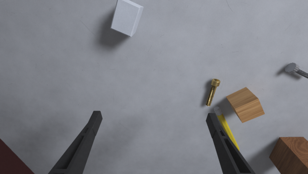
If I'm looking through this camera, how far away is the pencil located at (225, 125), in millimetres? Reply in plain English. The range from the camera to the pencil located at (225, 125) is 259mm.
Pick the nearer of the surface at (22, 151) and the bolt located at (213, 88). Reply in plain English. Weighing the surface at (22, 151) against the bolt located at (213, 88) for camera distance, the nearer is the bolt located at (213, 88).
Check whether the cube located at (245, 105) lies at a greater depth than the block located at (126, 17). Yes
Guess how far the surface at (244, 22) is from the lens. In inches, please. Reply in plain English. The z-distance from the camera to the surface at (244, 22) is 7in.
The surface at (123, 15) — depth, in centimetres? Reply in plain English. Along the camera's viewing axis, the surface at (123, 15) is 15cm out.
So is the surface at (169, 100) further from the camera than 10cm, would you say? Yes
